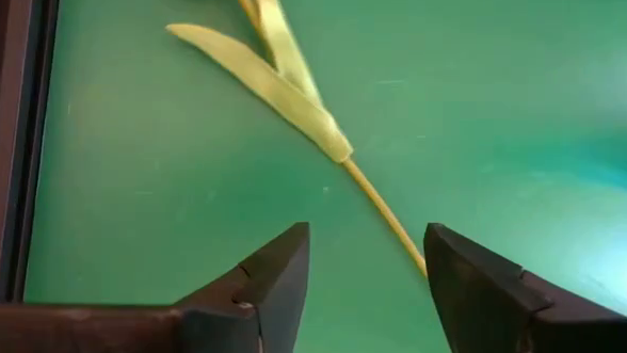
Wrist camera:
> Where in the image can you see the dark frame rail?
(7,142)
